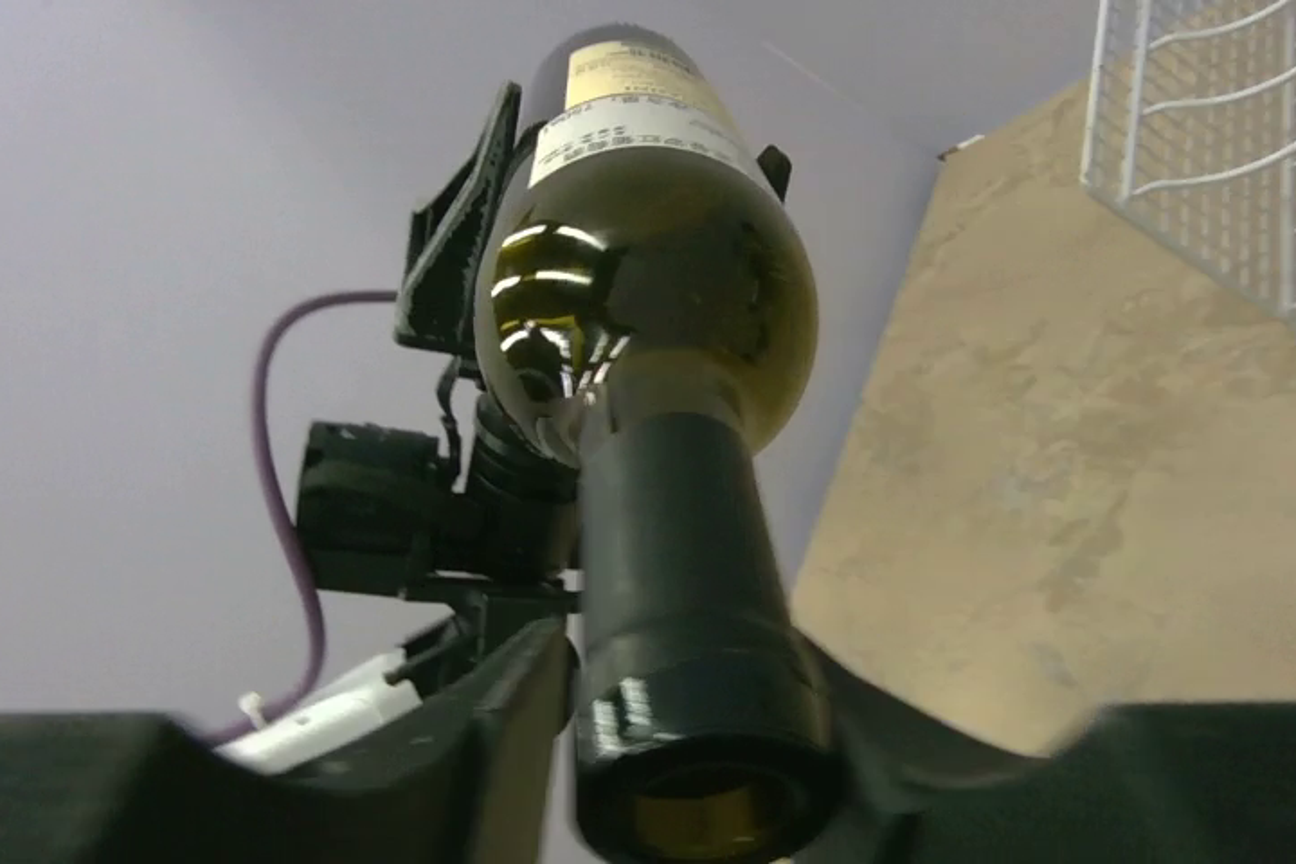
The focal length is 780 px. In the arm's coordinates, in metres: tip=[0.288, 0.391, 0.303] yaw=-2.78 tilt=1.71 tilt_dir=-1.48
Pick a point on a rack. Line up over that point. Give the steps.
Rack: at (1241, 135)
Spot straight below the gripper: right of the picture
Error right in the picture ≈ 0.195 m, ignoring height (the point only appears left of the landing spot because of the viewpoint)
Error up in the picture ≈ 0.269 m
Picture right, in the arm's axes = (cos(yaw), sin(yaw)) = (cos(-2.78), sin(-2.78)) = (-0.935, -0.354)
Picture up, in the arm's axes = (-sin(yaw), cos(yaw)) = (0.354, -0.935)
Move = error right · picture right + error up · picture up = 0.195 · (-0.935, -0.354) + 0.269 · (0.354, -0.935) = (-0.087, -0.321) m
Target = tip + move = (0.288, 0.391) + (-0.087, -0.321) = (0.201, 0.070) m
Distance to move = √((-0.087)² + (-0.321)²) = 0.333 m
Lined up before moving (within 0.02 m)? 0.333 ≥ 0.02, so no
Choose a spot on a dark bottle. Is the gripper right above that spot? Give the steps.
Dark bottle: at (647, 279)
Spot straight below the gripper: right of the picture
Error right in the picture ≈ 0.056 m, ignoring height (the point only appears left of the landing spot because of the viewpoint)
Error up in the picture ≈ 0.011 m
Picture right, in the arm's axes = (cos(yaw), sin(yaw)) = (cos(-2.78), sin(-2.78)) = (-0.935, -0.354)
Picture up, in the arm's axes = (-sin(yaw), cos(yaw)) = (0.354, -0.935)
Move = error right · picture right + error up · picture up = 0.056 · (-0.935, -0.354) + 0.011 · (0.354, -0.935) = (-0.048, -0.030) m
Target = tip + move = (0.288, 0.391) + (-0.048, -0.030) = (0.240, 0.361) m
Distance to move = √((-0.048)² + (-0.030)²) = 0.057 m
Lined up (within 0.02 m)? 0.057 ≥ 0.02, so no
